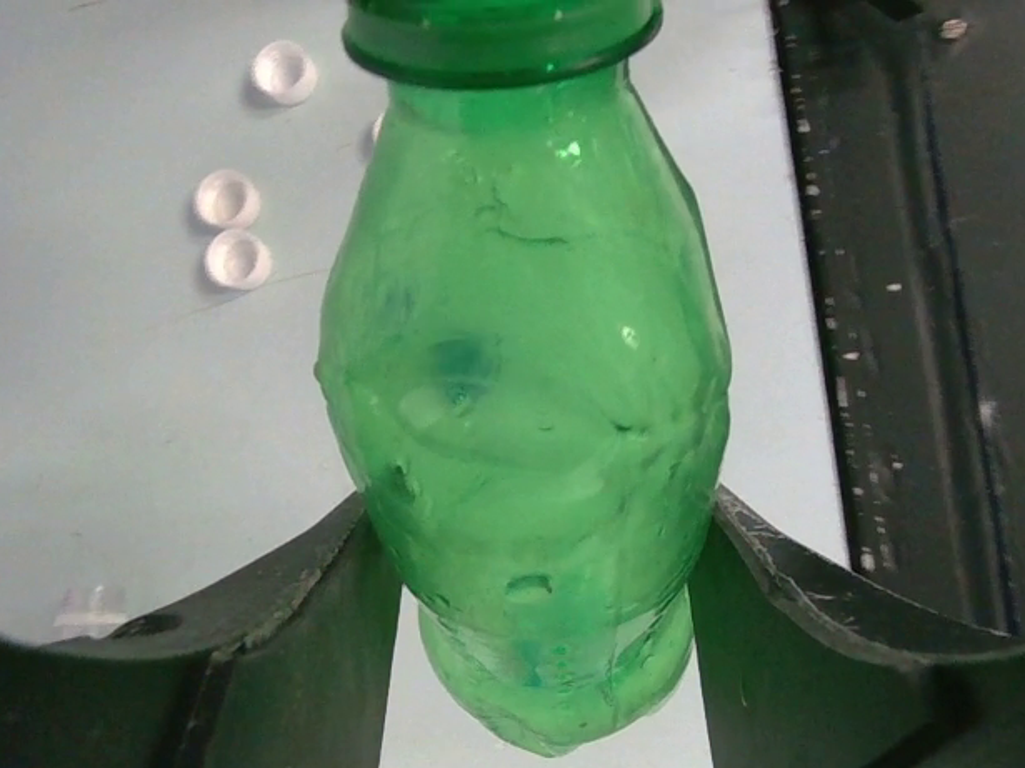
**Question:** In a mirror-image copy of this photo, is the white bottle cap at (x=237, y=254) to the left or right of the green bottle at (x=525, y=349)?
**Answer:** right

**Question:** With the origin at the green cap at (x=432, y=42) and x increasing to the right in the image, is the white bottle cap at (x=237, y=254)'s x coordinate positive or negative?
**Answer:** negative

